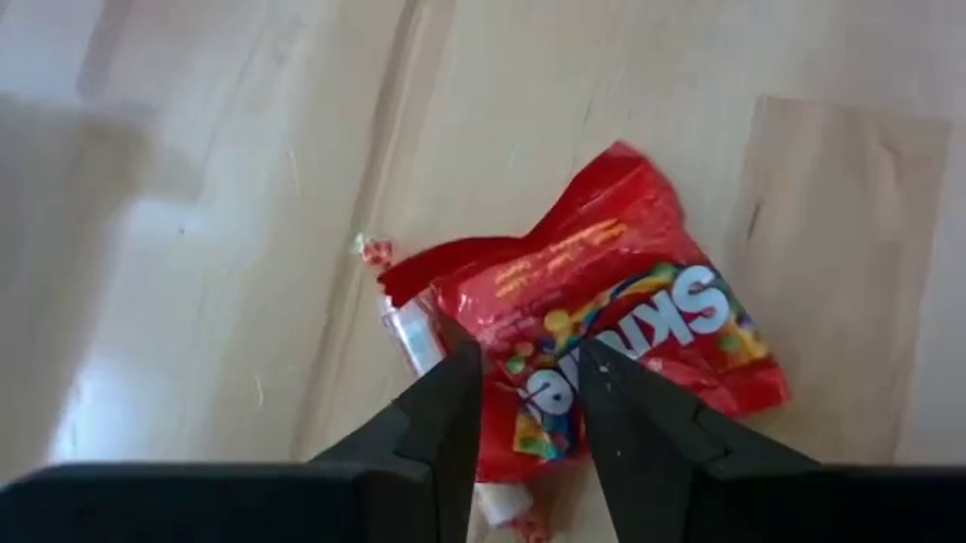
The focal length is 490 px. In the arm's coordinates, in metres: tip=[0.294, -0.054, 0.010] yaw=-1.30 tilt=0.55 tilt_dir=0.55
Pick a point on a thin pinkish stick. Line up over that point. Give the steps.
Thin pinkish stick: pixel (415, 332)
Spot straight below the gripper: (532, 361)
Offset right in the picture ≈ -0.029 m
Offset up in the picture ≈ 0.008 m
Picture right, in the arm's axes = (cos(yaw), sin(yaw)) = (cos(-1.30), sin(-1.30)) = (0.267, -0.964)
Picture up, in the arm's axes = (-sin(yaw), cos(yaw)) = (0.964, 0.267)
Move = offset right × picture right + offset up × picture up = -0.029 × (0.267, -0.964) + 0.008 × (0.964, 0.267) = (0.000, 0.030) m
Goal = tip + move = (0.294, -0.054) + (0.000, 0.030) = (0.294, -0.024) m
Length of the move = √(0.000² + 0.030²) = 0.030 m
Lined up to begin with (within 0.02 m)? 0.030 ≥ 0.02, so no
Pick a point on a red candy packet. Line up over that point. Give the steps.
Red candy packet: pixel (634, 340)
Spot straight below the gripper: (532, 361)
Offset right in the picture ≈ 0.023 m
Offset up in the picture ≈ 0.005 m
Picture right, in the arm's axes = (cos(yaw), sin(yaw)) = (cos(-1.30), sin(-1.30)) = (0.267, -0.964)
Picture up, in the arm's axes = (-sin(yaw), cos(yaw)) = (0.964, 0.267)
Move = offset right × picture right + offset up × picture up = 0.023 × (0.267, -0.964) + 0.005 × (0.964, 0.267) = (0.011, -0.021) m
Goal = tip + move = (0.294, -0.054) + (0.011, -0.021) = (0.305, -0.075) m
Length of the move = √(0.011² + (-0.021)²) = 0.024 m
Lined up to begin with (within 0.02 m)? 0.024 ≥ 0.02, so no
